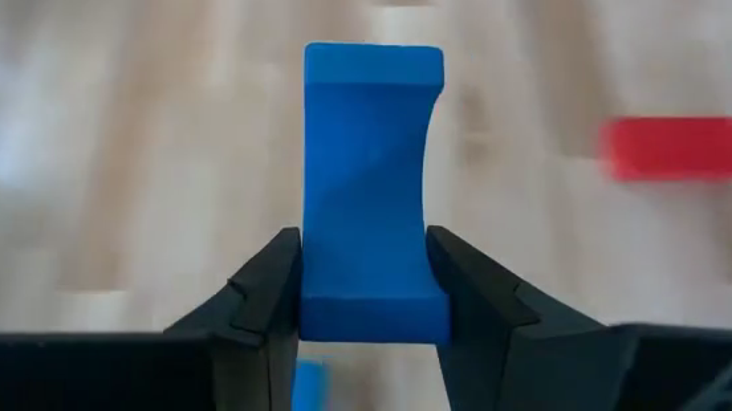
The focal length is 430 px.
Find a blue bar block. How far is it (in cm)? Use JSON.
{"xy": [373, 297], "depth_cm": 8.1}
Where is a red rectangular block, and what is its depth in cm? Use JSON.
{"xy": [659, 147], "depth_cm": 20.9}
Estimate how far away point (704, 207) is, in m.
0.207
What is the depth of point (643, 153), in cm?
20.9
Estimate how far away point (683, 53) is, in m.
0.235
